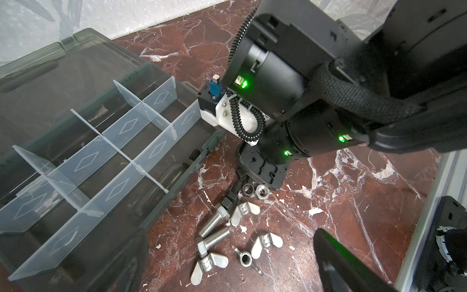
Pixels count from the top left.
- State the distance between the gripper fingertips and the dark grey plastic organizer case seen at (98, 159). (in meters)
- ~0.26 meters
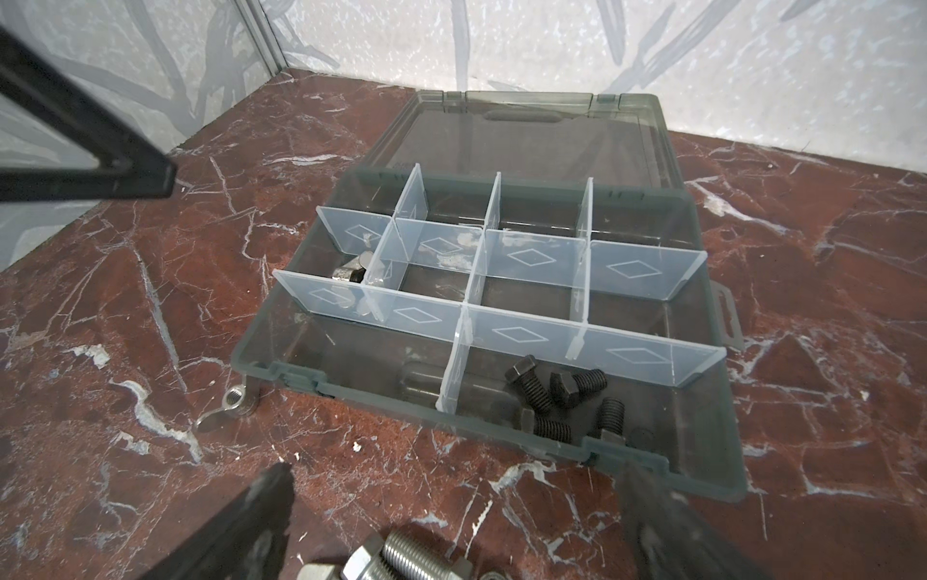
- State the distance between the gripper fingertips and the silver bolt seen at (416, 562). (in meters)
- ~0.12 meters
